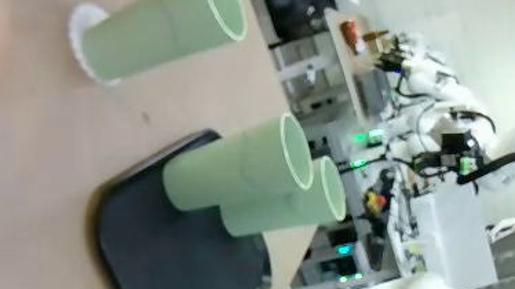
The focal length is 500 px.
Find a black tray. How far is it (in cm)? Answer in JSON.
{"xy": [190, 282], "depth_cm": 57.9}
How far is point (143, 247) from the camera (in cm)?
51.1
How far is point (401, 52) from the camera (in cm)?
246.8
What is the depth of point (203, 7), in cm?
42.4
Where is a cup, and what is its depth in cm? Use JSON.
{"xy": [262, 163], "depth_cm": 52.4}
